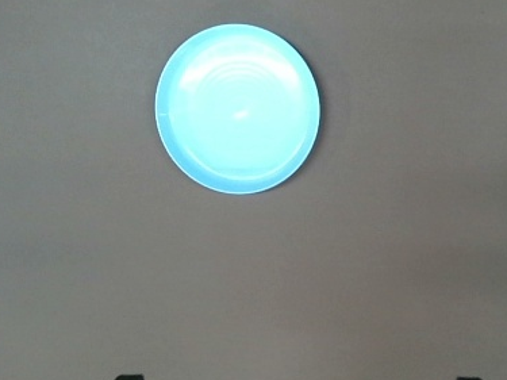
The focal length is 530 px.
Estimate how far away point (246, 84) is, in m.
0.583
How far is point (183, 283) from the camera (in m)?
0.640
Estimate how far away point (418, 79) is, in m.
0.576
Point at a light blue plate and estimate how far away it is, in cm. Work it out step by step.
Location: (237, 104)
Edges: (237, 25), (237, 194)
Size in the image = 194 - 25 = 169 px
True size: about 18.5 cm
Distance from the camera = focal length * true size / size in the image = 530 * 18.5 / 169 = 58.0 cm
